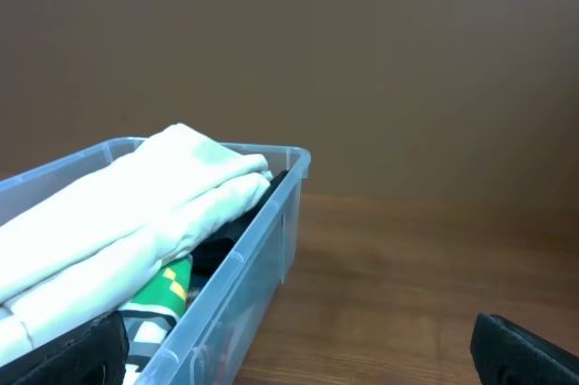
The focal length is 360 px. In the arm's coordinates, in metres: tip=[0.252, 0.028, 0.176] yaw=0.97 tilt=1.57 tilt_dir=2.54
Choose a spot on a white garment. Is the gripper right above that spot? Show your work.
White garment: pixel (102, 281)
Spot straight below the gripper: below the image
Error right in the image ≈ -0.138 m
Error up in the image ≈ 0.122 m
Image right, in the arm's axes = (cos(yaw), sin(yaw)) = (cos(0.97), sin(0.97)) = (0.565, 0.825)
Image up, in the arm's axes = (-sin(yaw), cos(yaw)) = (-0.825, 0.565)
Move = error right * image right + error up * image up = -0.138 * (0.565, 0.825) + 0.122 * (-0.825, 0.565) = (-0.179, -0.045) m
Target = tip + move = (0.252, 0.028) + (-0.179, -0.045) = (0.073, -0.017) m
Distance to move = sqrt((-0.179)^2 + (-0.045)^2) = 0.185 m
Lined up (within 0.02 m)? 0.185 >= 0.02, so no
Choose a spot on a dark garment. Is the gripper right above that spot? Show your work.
Dark garment: pixel (209, 253)
Spot straight below the gripper: below the image
Error right in the image ≈ -0.087 m
Error up in the image ≈ 0.196 m
Image right, in the arm's axes = (cos(yaw), sin(yaw)) = (cos(0.97), sin(0.97)) = (0.565, 0.825)
Image up, in the arm's axes = (-sin(yaw), cos(yaw)) = (-0.825, 0.565)
Move = error right * image right + error up * image up = -0.087 * (0.565, 0.825) + 0.196 * (-0.825, 0.565) = (-0.211, 0.039) m
Target = tip + move = (0.252, 0.028) + (-0.211, 0.039) = (0.041, 0.067) m
Distance to move = sqrt((-0.211)^2 + 0.039^2) = 0.215 m
Lined up (within 0.02 m)? 0.215 >= 0.02, so no
